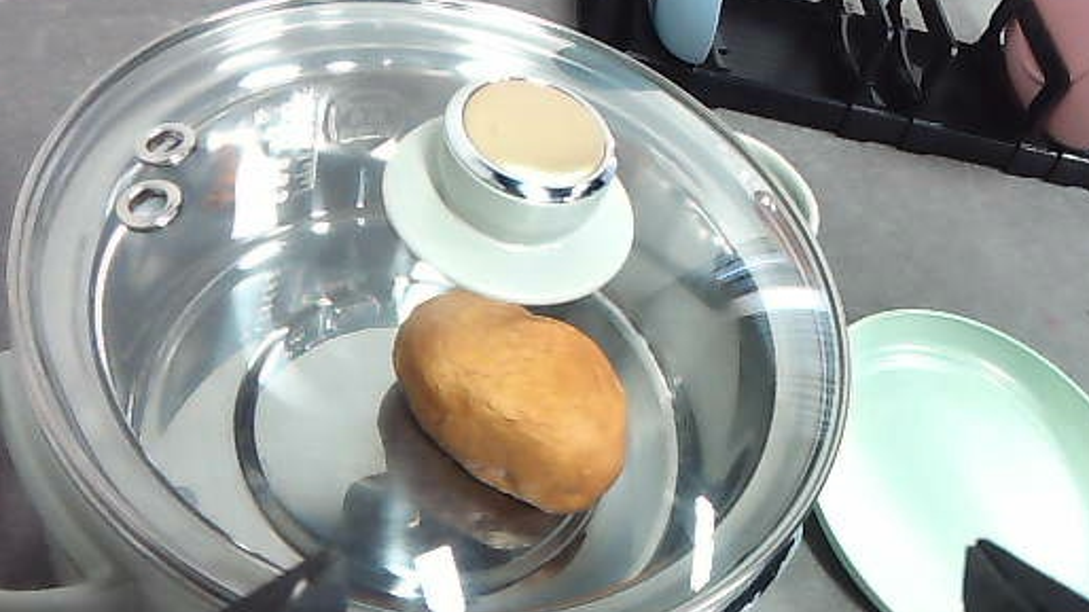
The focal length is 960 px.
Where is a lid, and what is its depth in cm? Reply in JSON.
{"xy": [215, 278], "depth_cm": 32.6}
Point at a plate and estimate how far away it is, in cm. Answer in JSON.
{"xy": [973, 441], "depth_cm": 52.1}
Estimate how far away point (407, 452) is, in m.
0.363
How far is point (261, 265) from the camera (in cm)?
34.7
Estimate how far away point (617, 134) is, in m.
0.376
